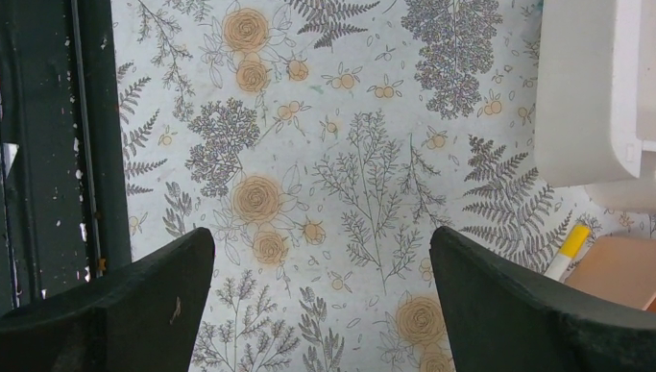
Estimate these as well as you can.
Farther one, the point at (637, 13) or the point at (482, 59)?
Answer:
It's the point at (482, 59).
Farther one, the point at (568, 288) or the point at (100, 194)?
Answer:
It's the point at (100, 194).
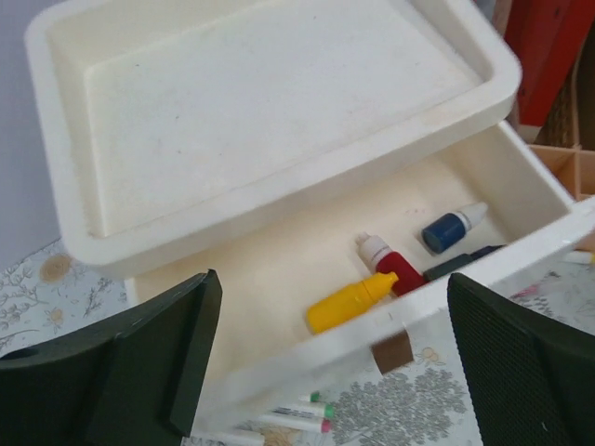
Farther one, the point at (118, 400) or the point at (244, 309)?
Answer:
It's the point at (244, 309).
Farther one, the point at (346, 222) or the point at (119, 211)?
Answer:
It's the point at (346, 222).
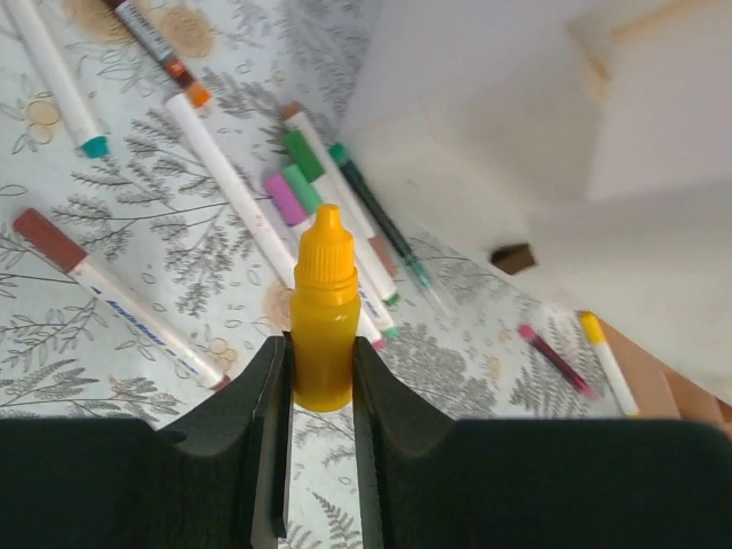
Farther one, the point at (233, 144) or the point at (406, 407)?
Answer:
It's the point at (233, 144).
Farther one, the point at (530, 33) or the point at (380, 95)?
Answer:
It's the point at (380, 95).
